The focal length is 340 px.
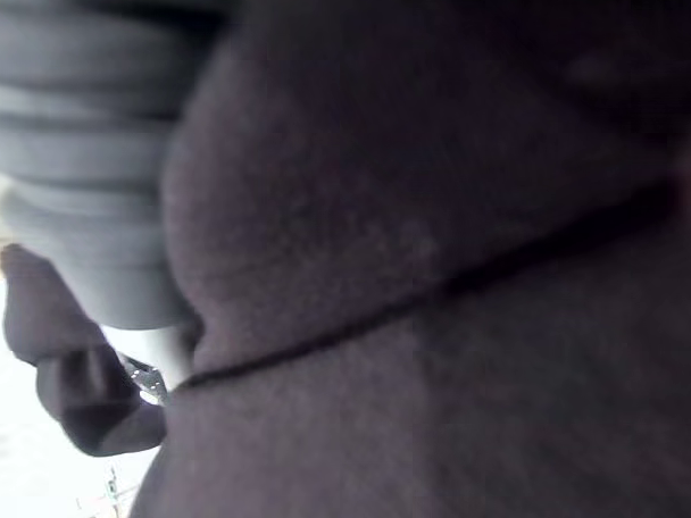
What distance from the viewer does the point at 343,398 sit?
0.059 meters

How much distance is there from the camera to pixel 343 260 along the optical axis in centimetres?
6.1

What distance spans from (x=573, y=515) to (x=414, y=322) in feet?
0.107

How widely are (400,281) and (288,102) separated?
0.035m

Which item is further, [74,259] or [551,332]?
[74,259]

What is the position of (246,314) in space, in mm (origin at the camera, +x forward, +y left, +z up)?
(67, 20, -11)

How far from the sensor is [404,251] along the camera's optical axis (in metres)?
0.060

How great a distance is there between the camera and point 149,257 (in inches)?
2.92

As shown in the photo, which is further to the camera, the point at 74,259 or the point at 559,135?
the point at 74,259

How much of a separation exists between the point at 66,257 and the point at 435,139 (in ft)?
0.278

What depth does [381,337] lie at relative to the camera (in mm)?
63

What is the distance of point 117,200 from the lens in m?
0.069

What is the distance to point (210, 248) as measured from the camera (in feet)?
0.204

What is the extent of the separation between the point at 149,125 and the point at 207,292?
33 mm

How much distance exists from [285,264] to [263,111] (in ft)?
0.082

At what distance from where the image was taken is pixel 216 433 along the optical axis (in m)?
0.067

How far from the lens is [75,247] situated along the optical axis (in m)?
0.076

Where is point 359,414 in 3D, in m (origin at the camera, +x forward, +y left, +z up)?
(0.057, -0.002, -0.026)

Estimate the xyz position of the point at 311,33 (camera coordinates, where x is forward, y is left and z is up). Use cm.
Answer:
(5.1, 0.5, 3.2)

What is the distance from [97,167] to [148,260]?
0.021m
